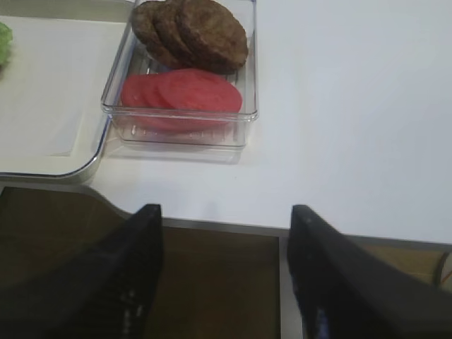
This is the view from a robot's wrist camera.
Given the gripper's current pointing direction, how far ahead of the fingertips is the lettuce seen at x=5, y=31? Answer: 27.9 cm
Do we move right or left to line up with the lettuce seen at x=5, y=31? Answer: Left
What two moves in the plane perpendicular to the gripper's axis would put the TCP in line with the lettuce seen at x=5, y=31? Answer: 22.8 cm to the left, 5.9 cm up
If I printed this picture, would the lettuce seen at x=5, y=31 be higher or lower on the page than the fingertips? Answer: Higher
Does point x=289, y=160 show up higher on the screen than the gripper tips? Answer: Yes
